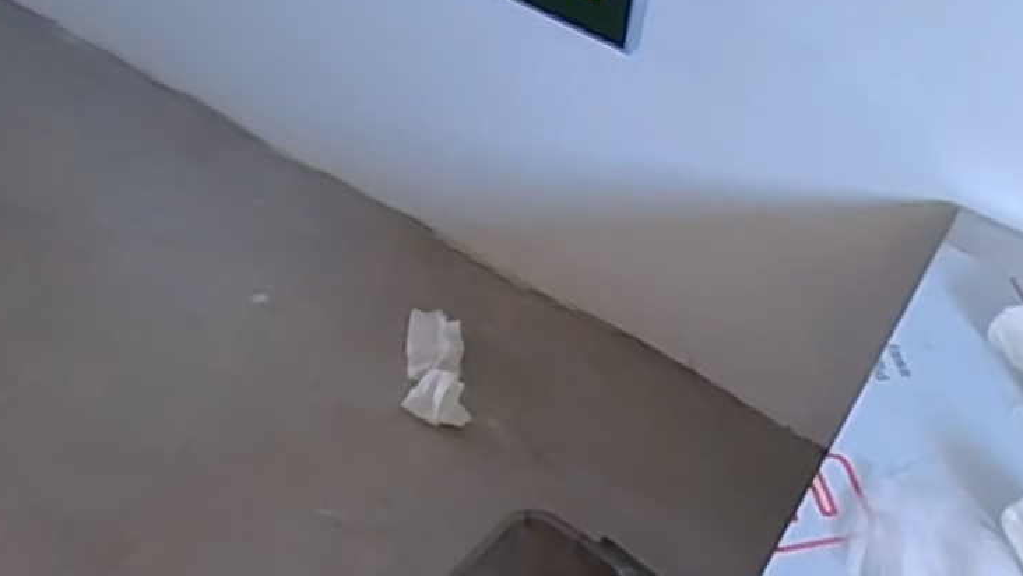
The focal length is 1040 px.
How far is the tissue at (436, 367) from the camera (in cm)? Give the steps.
Edge pixels: (442, 311), (434, 425)
Real size ≈ 14.9 cm
Size in pixels = √((442 − 434)² + (425 − 311)²) = 114 px
Depth = focal length × real size ÷ size in pixels = 1040 × 14.9 ÷ 114 = 135.9 cm
